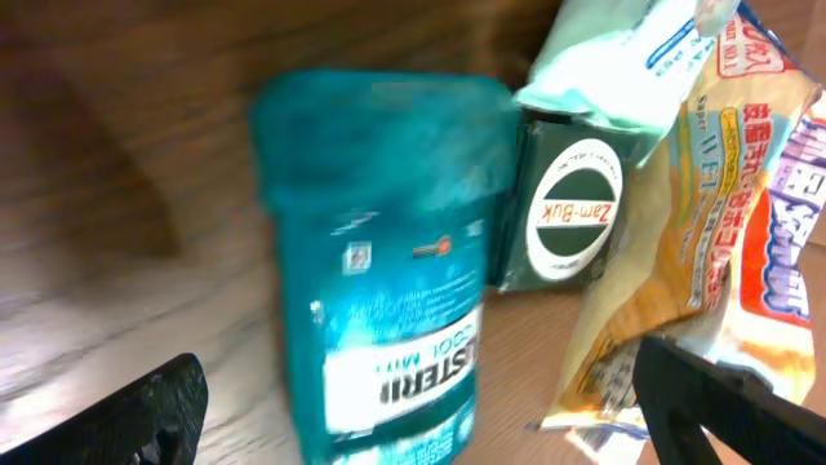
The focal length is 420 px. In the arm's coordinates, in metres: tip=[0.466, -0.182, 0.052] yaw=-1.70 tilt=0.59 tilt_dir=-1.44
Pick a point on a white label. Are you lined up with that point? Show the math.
White label: pixel (355, 258)
Going straight down, the gripper lands at: (356, 333)
Error right in the image ≈ 0.000 m
Error up in the image ≈ 0.021 m
Image right, in the arm's axes = (cos(yaw), sin(yaw)) = (cos(-1.70), sin(-1.70)) = (-0.129, -0.992)
Image up, in the arm's axes = (-sin(yaw), cos(yaw)) = (0.992, -0.129)
Move = error right × image right + error up × image up = 0.000 × (-0.129, -0.992) + 0.021 × (0.992, -0.129) = (0.021, -0.003) m
Target = tip + move = (0.466, -0.182) + (0.021, -0.003) = (0.487, -0.185) m
Distance to move = √(0.021² + (-0.003)²) = 0.021 m
Lined up (within 0.02 m)? 0.021 ≥ 0.02, so no
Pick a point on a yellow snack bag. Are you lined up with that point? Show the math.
Yellow snack bag: pixel (723, 221)
Going straight down, the gripper lands at: (356, 333)
Error right in the image ≈ 0.131 m
Error up in the image ≈ 0.021 m
Image right, in the arm's axes = (cos(yaw), sin(yaw)) = (cos(-1.70), sin(-1.70)) = (-0.129, -0.992)
Image up, in the arm's axes = (-sin(yaw), cos(yaw)) = (0.992, -0.129)
Move = error right × image right + error up × image up = 0.131 × (-0.129, -0.992) + 0.021 × (0.992, -0.129) = (0.004, -0.133) m
Target = tip + move = (0.466, -0.182) + (0.004, -0.133) = (0.470, -0.315) m
Distance to move = √(0.004² + (-0.133)²) = 0.133 m
Lined up (within 0.02 m)? 0.133 ≥ 0.02, so no
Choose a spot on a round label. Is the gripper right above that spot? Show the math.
Round label: pixel (567, 206)
Going straight down, the gripper lands at: (356, 333)
Error right in the image ≈ 0.093 m
Error up in the image ≈ 0.024 m
Image right, in the arm's axes = (cos(yaw), sin(yaw)) = (cos(-1.70), sin(-1.70)) = (-0.129, -0.992)
Image up, in the arm's axes = (-sin(yaw), cos(yaw)) = (0.992, -0.129)
Move = error right × image right + error up × image up = 0.093 × (-0.129, -0.992) + 0.024 × (0.992, -0.129) = (0.012, -0.095) m
Target = tip + move = (0.466, -0.182) + (0.012, -0.095) = (0.478, -0.277) m
Distance to move = √(0.012² + (-0.095)²) = 0.096 m
Lined up (within 0.02 m)? 0.096 ≥ 0.02, so no
